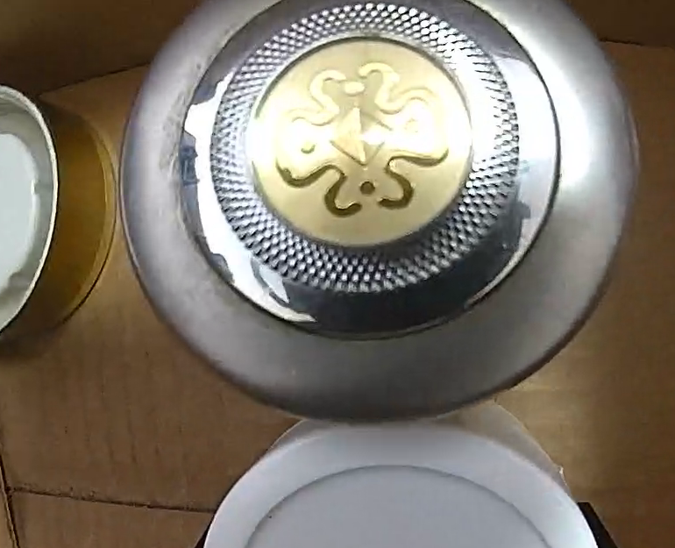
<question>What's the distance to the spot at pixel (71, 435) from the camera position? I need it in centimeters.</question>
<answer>12.3 centimeters</answer>
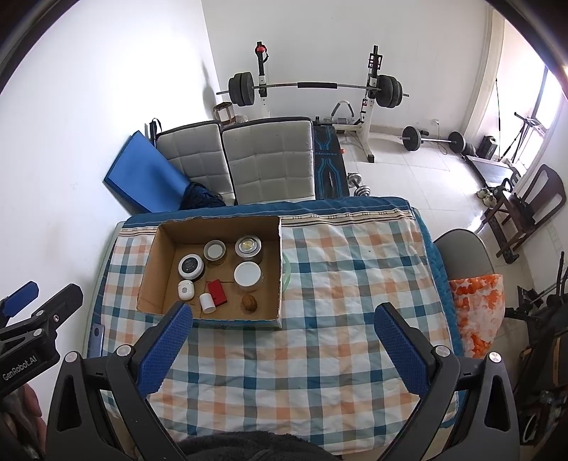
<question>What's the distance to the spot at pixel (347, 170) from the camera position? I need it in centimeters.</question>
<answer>176.3 centimeters</answer>
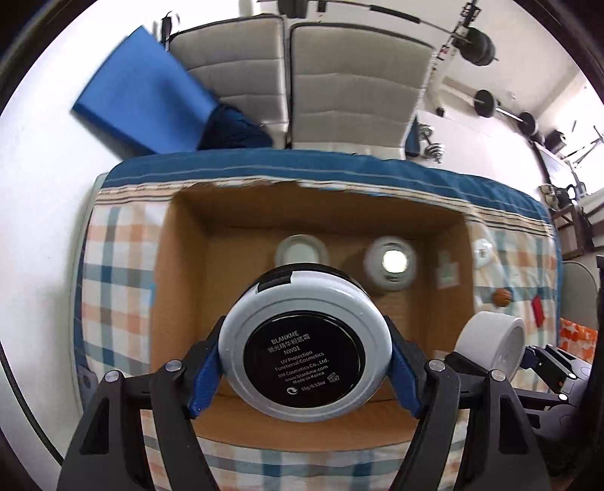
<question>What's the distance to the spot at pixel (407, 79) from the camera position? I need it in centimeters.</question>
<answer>44.1 centimeters</answer>
